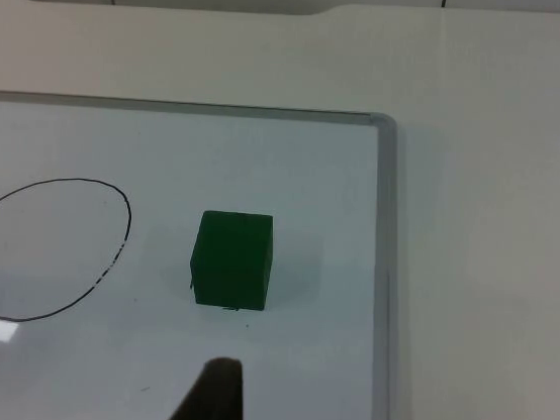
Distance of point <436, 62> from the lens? 637 millimetres from the camera.
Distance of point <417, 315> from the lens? 423 millimetres from the camera.
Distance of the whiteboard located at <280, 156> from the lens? 539 millimetres from the camera.
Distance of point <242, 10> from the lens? 758 millimetres from the camera.
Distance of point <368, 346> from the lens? 405 millimetres from the camera.
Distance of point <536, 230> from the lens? 475 millimetres from the camera.
